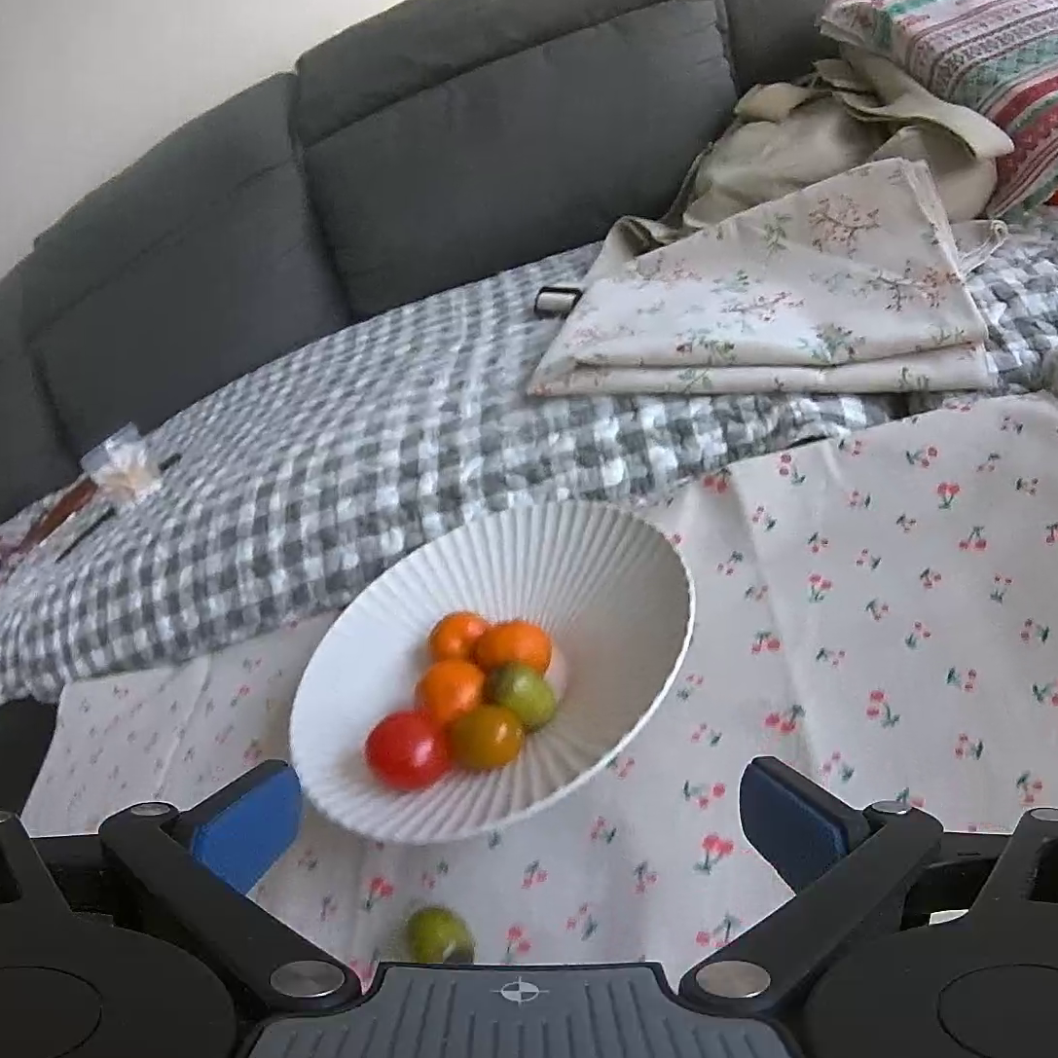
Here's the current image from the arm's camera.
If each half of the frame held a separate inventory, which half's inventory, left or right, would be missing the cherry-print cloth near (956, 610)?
left

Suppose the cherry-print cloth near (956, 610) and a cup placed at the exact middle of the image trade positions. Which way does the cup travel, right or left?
right

